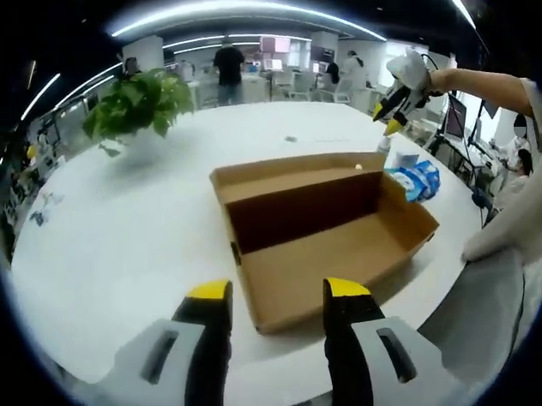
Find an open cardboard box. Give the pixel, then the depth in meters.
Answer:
(328, 236), 0.291 meters

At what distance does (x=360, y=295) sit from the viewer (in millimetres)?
82

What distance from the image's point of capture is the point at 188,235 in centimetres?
29.2

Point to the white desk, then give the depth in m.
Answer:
(126,219), 0.309 m

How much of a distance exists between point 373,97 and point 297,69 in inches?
87.05

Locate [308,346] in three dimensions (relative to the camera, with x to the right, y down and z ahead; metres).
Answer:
(0.044, 0.178, 0.169)

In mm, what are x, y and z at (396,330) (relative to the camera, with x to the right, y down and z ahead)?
(52, 54, 48)

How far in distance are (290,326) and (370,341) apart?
0.581ft

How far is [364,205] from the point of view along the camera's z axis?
32.6 centimetres

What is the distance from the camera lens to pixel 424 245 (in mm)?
264

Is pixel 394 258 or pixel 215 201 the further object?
pixel 215 201

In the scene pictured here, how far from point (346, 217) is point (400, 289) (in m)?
0.168

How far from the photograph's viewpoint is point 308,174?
15.64 inches

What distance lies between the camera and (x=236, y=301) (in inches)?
8.43

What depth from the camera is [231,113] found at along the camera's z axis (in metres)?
0.813

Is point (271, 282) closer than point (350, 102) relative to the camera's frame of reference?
Yes

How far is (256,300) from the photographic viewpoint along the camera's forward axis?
0.705 feet

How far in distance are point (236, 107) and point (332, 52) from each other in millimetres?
3436

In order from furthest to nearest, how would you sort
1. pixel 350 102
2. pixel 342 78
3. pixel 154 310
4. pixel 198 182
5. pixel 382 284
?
pixel 350 102, pixel 342 78, pixel 198 182, pixel 382 284, pixel 154 310
